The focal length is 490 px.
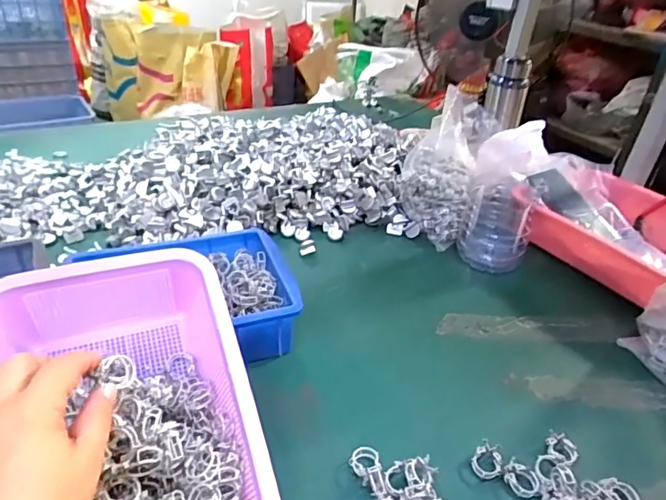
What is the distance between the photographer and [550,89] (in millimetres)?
1852

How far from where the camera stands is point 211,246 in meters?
0.63

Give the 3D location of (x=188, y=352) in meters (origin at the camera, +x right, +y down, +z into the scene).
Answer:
(-0.136, 0.096, 0.458)

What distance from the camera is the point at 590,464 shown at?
0.46 metres

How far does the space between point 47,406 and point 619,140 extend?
180.0cm

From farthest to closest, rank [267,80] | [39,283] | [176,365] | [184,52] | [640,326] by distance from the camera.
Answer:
1. [267,80]
2. [184,52]
3. [640,326]
4. [176,365]
5. [39,283]

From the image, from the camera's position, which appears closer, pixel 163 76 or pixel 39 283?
pixel 39 283

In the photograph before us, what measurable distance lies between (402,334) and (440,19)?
2197 mm

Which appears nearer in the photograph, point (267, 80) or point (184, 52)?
point (184, 52)

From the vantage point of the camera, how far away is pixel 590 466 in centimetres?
45.4

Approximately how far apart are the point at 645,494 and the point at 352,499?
261mm

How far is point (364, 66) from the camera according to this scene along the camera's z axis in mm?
2311

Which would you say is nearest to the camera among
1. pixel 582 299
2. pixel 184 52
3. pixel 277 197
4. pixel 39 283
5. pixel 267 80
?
pixel 39 283

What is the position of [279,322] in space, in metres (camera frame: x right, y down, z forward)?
(-0.057, 0.077, 0.521)

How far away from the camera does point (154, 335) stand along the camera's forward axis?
0.47 m

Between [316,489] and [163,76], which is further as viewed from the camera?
[163,76]

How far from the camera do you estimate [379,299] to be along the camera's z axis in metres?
0.65

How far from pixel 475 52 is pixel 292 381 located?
204.4 cm

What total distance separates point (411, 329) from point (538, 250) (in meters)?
0.29

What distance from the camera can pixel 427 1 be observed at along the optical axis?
239.3cm

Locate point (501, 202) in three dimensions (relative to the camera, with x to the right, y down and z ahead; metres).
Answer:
(0.263, -0.075, 0.762)

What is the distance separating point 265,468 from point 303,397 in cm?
16.5

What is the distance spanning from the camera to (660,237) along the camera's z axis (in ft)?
2.59
